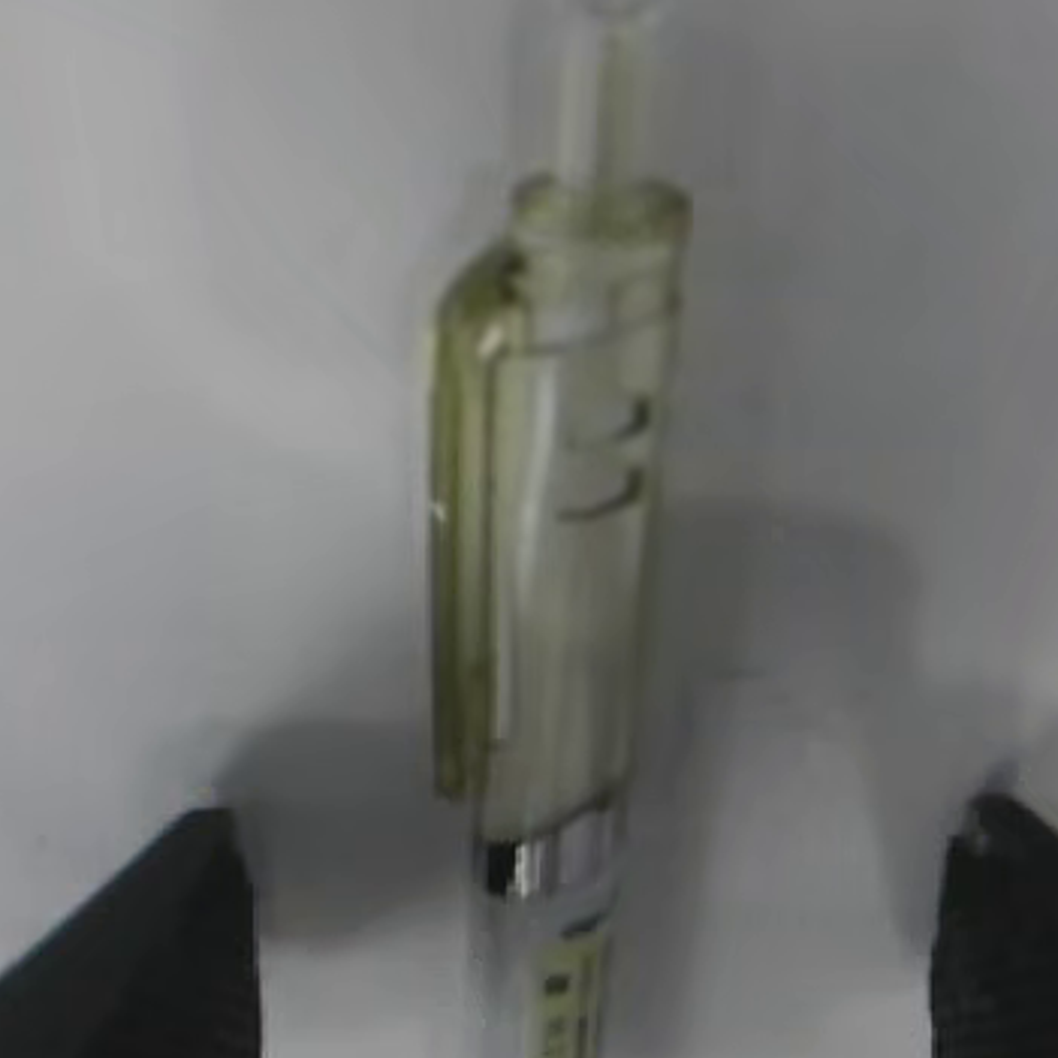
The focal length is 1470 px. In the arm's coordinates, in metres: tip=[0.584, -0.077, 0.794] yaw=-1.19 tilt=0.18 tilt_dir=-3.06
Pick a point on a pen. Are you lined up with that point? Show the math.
Pen: at (559, 321)
Spot straight below the gripper: (588, 845)
Gap right in the picture ≈ -0.003 m
Gap up in the picture ≈ 0.050 m
Picture right, in the arm's axes = (cos(yaw), sin(yaw)) = (cos(-1.19), sin(-1.19)) = (0.372, -0.928)
Picture up, in the arm's axes = (-sin(yaw), cos(yaw)) = (0.928, 0.372)
Move = gap right × picture right + gap up × picture up = -0.003 × (0.372, -0.928) + 0.050 × (0.928, 0.372) = (0.045, 0.021) m
New position = tip + move = (0.584, -0.077) + (0.045, 0.021) = (0.629, -0.056) m
Distance to move = √(0.045² + 0.021²) = 0.050 m
Lined up (within 0.02 m)? 0.050 ≥ 0.02, so no
